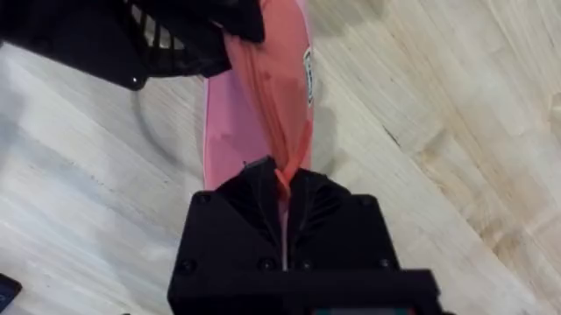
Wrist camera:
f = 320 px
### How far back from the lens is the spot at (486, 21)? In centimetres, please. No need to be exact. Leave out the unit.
29

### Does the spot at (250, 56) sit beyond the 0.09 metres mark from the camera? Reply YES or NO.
YES

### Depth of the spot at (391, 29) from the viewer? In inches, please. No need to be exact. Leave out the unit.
11

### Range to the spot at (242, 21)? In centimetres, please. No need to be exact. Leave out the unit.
18

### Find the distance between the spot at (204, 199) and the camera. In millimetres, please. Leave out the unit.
165

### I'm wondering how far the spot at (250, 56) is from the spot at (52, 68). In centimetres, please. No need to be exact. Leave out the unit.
19

